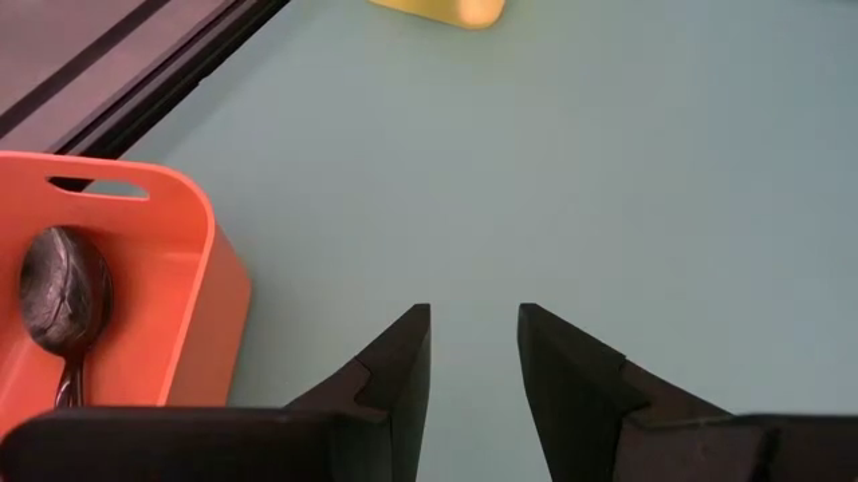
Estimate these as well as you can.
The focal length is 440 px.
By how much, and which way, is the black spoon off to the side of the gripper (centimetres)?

19.6 cm to the left

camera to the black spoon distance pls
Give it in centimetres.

21.8 cm

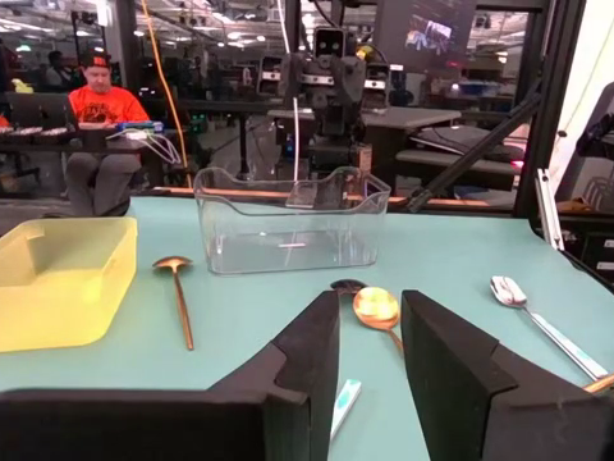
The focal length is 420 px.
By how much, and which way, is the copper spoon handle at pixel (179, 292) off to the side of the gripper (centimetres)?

18.0 cm to the left

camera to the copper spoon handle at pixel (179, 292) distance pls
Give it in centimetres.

46.4 cm

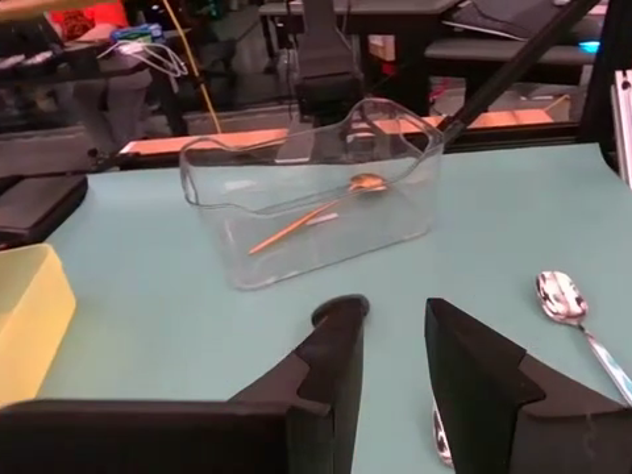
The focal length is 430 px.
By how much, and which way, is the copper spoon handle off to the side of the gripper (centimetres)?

4.1 cm to the left

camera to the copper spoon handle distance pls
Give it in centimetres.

39.8 cm

